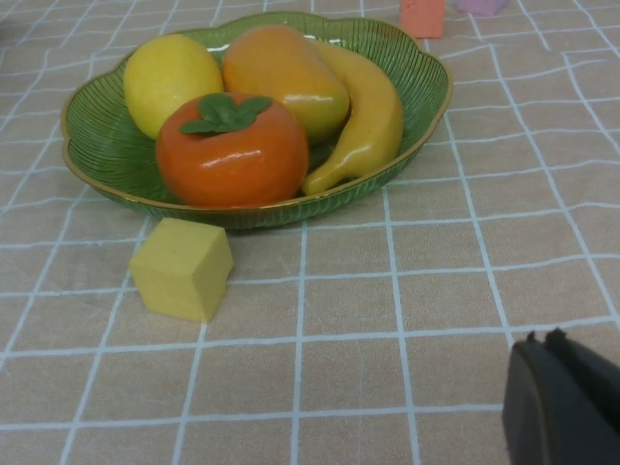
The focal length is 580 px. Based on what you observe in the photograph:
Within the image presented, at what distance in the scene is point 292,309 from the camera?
0.29 metres

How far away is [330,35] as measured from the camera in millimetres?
455

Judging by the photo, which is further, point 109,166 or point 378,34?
point 378,34

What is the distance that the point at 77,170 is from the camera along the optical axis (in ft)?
1.08

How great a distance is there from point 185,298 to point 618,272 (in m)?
0.21

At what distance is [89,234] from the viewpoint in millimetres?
352

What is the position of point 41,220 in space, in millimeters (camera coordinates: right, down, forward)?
(-167, -7, 367)

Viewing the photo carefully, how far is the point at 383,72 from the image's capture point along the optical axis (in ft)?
1.40

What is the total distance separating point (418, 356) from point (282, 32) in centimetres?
24.9

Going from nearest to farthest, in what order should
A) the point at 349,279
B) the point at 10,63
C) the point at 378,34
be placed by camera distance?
the point at 349,279, the point at 378,34, the point at 10,63

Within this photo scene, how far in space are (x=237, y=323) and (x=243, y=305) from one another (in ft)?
0.04

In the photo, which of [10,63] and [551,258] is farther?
[10,63]

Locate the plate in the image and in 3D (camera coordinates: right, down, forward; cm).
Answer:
(104, 155), at (-13.4, -5.0, 38.7)

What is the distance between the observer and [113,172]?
1.236 feet

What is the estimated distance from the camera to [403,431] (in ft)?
0.78

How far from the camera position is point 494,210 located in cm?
33.4

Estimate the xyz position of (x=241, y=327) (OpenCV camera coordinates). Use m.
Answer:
(-0.034, 0.047, 0.287)

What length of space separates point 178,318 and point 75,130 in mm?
162
